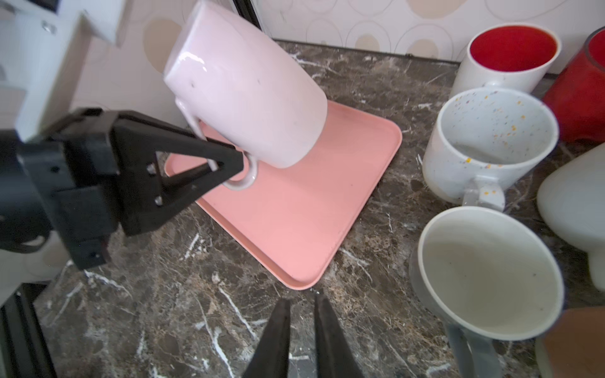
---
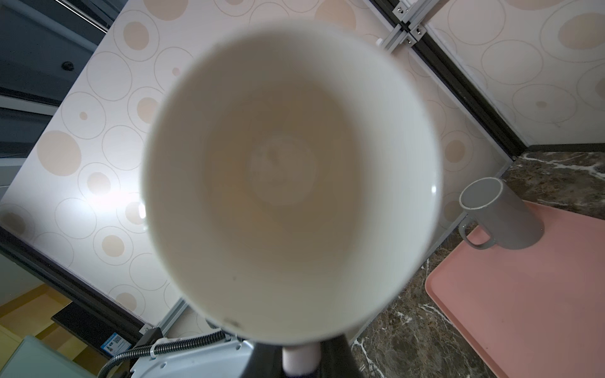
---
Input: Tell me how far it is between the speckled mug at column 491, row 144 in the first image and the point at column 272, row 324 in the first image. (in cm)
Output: Approximately 30.8cm.
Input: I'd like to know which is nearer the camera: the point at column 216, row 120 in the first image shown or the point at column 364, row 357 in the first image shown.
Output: The point at column 216, row 120 in the first image shown.
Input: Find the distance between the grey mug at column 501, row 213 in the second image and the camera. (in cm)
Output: Approximately 37.2cm.
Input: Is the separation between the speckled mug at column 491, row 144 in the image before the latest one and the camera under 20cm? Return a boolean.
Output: False
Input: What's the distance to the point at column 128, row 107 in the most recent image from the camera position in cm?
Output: Approximately 51.9cm.
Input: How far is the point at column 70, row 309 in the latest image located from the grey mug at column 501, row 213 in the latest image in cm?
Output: Approximately 108.6cm.
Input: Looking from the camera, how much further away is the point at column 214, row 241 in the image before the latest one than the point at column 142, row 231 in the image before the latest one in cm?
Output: Approximately 19.5cm.
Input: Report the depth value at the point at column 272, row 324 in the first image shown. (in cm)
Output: Approximately 7.5cm.
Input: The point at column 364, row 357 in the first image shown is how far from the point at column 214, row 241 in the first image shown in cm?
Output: Approximately 24.6cm.
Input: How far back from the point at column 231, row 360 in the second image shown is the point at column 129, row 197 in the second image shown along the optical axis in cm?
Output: Approximately 30.7cm.
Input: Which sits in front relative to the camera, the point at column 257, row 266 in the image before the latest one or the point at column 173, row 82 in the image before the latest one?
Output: The point at column 173, row 82 in the image before the latest one.
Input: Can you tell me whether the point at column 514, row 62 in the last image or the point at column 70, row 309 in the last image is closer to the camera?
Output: The point at column 514, row 62 in the last image.
